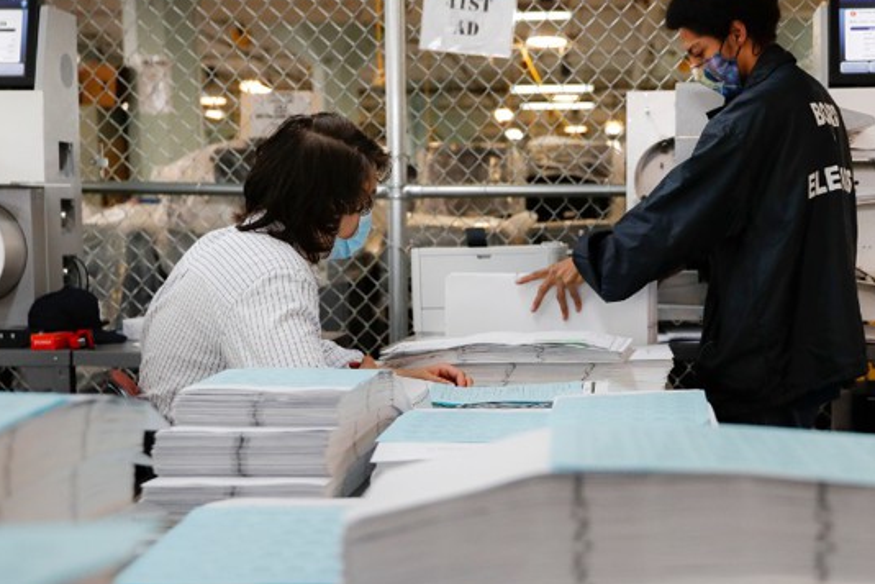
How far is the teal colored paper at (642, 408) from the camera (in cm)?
123.6
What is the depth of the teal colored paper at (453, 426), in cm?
125.7
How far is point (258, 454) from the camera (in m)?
1.090
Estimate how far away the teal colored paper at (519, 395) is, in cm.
159.8
